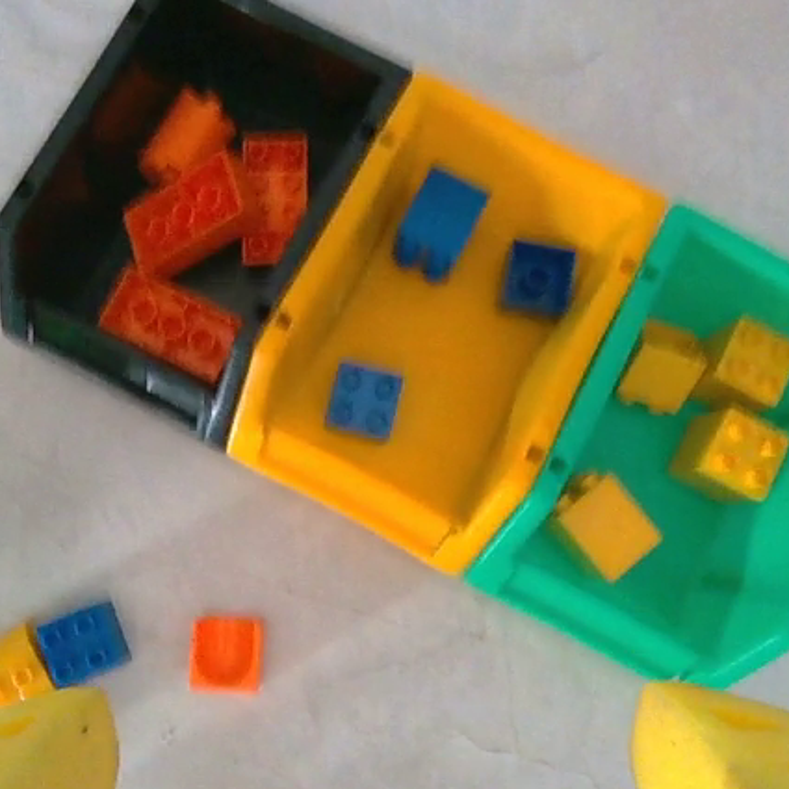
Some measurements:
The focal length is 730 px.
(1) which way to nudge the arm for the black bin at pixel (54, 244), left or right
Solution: left
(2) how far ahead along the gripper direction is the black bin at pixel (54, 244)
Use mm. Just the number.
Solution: 266
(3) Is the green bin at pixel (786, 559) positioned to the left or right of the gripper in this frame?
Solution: right
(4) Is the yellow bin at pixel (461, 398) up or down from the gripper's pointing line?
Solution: down
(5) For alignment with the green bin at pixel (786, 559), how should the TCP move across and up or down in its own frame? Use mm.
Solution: 173 to the right, then 100 down
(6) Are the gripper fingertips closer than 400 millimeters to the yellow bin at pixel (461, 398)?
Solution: yes
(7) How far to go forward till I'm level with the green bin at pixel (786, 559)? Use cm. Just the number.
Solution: 18.0
